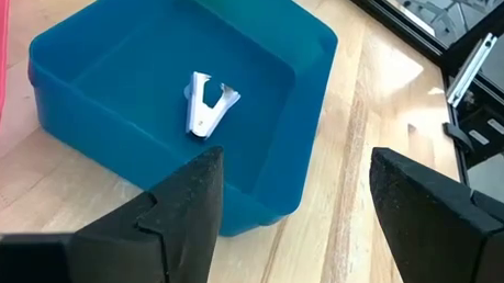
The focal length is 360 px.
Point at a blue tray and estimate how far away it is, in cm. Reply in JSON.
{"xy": [197, 19], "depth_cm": 39.7}
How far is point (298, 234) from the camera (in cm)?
29.0
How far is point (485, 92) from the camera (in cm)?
69.7
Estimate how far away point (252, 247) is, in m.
0.262
